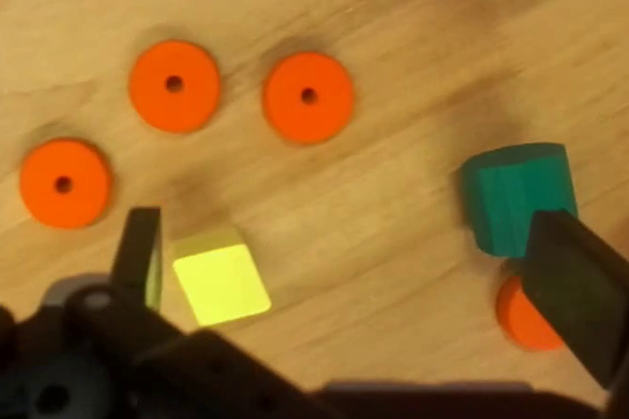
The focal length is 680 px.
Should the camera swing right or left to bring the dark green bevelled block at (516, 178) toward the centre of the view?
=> right
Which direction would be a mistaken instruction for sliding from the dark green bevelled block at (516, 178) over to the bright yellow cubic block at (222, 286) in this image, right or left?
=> right
